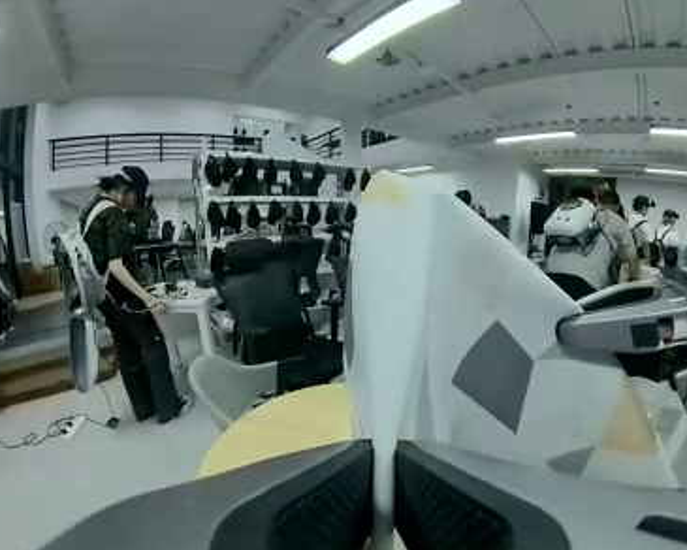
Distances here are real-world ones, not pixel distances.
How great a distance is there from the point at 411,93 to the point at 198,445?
181.88 inches

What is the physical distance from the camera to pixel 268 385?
3.624 ft

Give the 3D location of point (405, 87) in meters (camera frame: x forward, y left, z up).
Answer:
(3.556, -0.783, 2.637)

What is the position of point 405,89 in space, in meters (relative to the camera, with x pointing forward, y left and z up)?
(3.601, -0.793, 2.638)

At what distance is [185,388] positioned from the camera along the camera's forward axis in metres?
1.918

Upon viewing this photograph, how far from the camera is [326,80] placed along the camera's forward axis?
3405mm

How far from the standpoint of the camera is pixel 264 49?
8.823ft

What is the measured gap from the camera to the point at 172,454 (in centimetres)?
132.8

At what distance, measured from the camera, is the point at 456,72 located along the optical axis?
2988mm

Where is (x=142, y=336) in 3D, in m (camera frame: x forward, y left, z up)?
(1.478, 1.163, -0.325)

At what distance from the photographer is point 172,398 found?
1.613m

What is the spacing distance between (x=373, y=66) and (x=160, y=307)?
3.391m

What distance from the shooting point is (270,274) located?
1640 millimetres

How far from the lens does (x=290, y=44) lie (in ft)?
8.131

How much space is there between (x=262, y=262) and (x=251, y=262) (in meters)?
0.065
